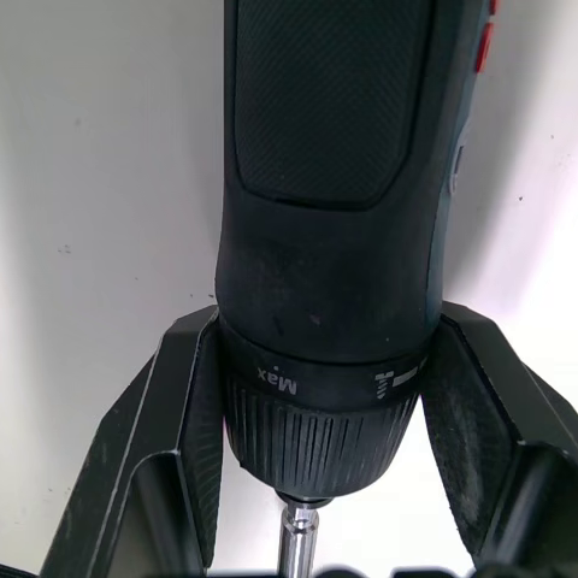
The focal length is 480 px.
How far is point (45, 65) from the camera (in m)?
0.095
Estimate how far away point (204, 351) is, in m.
0.077
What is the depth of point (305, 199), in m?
0.067
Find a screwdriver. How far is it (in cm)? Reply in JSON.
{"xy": [349, 90], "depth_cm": 6.0}
